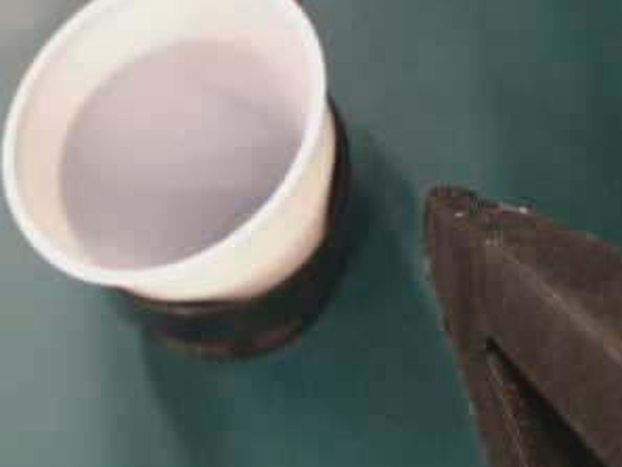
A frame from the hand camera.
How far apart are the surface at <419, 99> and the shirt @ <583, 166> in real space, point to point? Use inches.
Not in the image
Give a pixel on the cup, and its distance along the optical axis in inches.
<168, 130>, 13 inches
